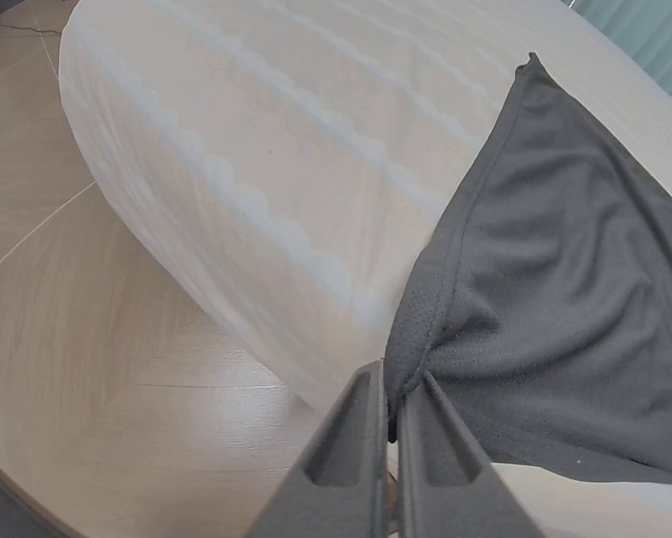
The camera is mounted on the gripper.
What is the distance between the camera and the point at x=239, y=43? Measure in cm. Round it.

about 20 cm

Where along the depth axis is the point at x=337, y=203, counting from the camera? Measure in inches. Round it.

about 7 in

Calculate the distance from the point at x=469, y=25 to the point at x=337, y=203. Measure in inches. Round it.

about 14 in

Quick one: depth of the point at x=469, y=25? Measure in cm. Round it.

about 29 cm

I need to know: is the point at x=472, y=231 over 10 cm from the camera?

yes

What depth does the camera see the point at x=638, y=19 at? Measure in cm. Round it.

about 61 cm

